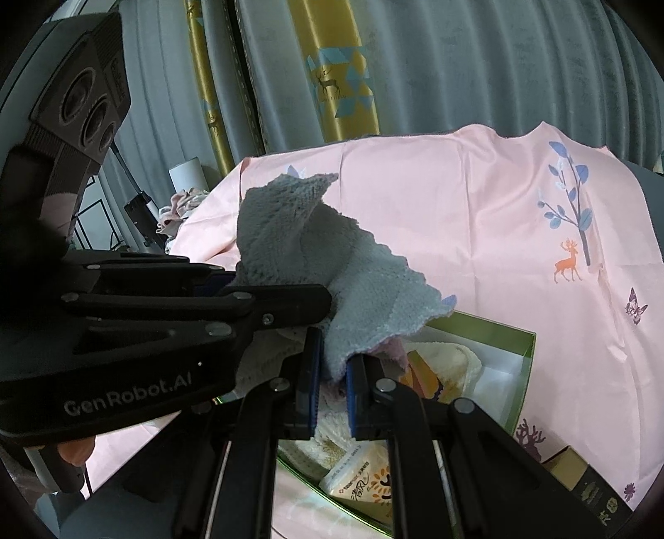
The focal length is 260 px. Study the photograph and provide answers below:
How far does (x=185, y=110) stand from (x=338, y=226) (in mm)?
1366

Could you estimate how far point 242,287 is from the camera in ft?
0.303

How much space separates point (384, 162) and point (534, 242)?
1.016 ft

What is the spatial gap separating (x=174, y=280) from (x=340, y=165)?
0.443 metres

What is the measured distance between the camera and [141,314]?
5.5 centimetres

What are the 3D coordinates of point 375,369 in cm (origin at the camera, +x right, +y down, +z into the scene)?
(1.5, 3.5, 8.6)

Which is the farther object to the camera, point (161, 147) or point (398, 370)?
point (161, 147)

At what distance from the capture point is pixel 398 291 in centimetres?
10.4

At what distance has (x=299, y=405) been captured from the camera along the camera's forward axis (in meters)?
0.066

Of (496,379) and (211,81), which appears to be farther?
(211,81)

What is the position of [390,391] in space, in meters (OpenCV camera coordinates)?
(0.018, 0.037, 0.071)

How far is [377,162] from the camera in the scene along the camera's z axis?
1.484 feet

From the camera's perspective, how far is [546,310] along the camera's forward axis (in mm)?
253

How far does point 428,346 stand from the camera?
0.226 metres

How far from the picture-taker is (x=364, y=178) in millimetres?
461

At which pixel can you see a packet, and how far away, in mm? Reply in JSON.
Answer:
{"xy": [365, 485], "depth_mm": 124}

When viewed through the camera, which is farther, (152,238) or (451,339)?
(152,238)

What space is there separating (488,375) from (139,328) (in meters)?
0.289

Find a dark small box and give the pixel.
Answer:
(589, 485)
